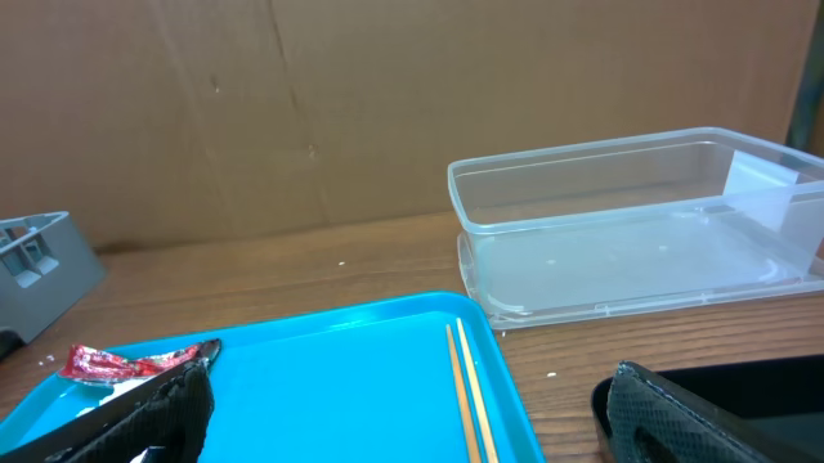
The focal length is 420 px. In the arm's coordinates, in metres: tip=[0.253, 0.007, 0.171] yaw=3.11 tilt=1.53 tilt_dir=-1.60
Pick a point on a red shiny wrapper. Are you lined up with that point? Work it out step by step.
Red shiny wrapper: pixel (95, 367)
Going straight down, the gripper lands: below the image
Error right in the image ~ -0.305 m
Error up in the image ~ 0.202 m
Image right, in the arm's axes = (cos(yaw), sin(yaw)) = (cos(3.11), sin(3.11)) = (-1.000, 0.032)
Image up, in the arm's axes = (-sin(yaw), cos(yaw)) = (-0.032, -1.000)
Move = error right * image right + error up * image up = -0.305 * (-1.000, 0.032) + 0.202 * (-0.032, -1.000) = (0.299, -0.212) m
New position = tip + move = (0.253, 0.007) + (0.299, -0.212) = (0.552, -0.205) m
Length of the move = sqrt(0.299**2 + (-0.212)**2) = 0.367 m
Lined up (within 0.02 m)? 0.367 >= 0.02, so no
